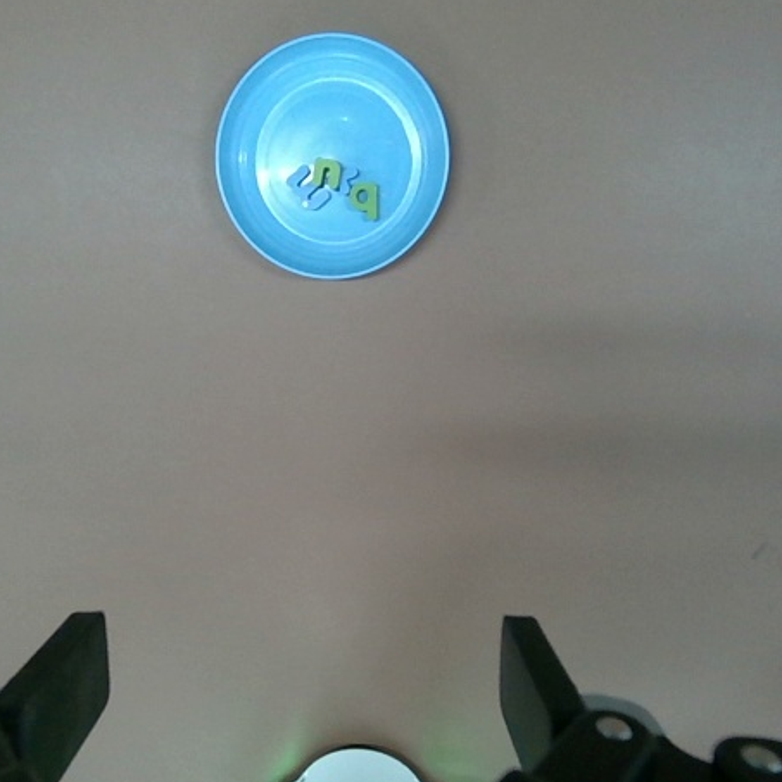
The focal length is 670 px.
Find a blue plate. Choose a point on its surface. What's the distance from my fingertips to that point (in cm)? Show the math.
Where the fingertips would meet: at (303, 654), depth ≈ 16.4 cm
Blue plate: at (334, 152), depth ≈ 58.1 cm
Ahead = object depth − fingertip depth = 58.1 − 16.4 = 41.7 cm
Right of the fingertips ≈ 0.0 cm
Down from the fingertips ≈ -27.8 cm
Total distance = √(ahead² + right² + down²) = √(41.7² + 0.0² + (-27.8)²) = 50.1 cm
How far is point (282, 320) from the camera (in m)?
0.622
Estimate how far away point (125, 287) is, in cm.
62.4
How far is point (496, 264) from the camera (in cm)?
59.9
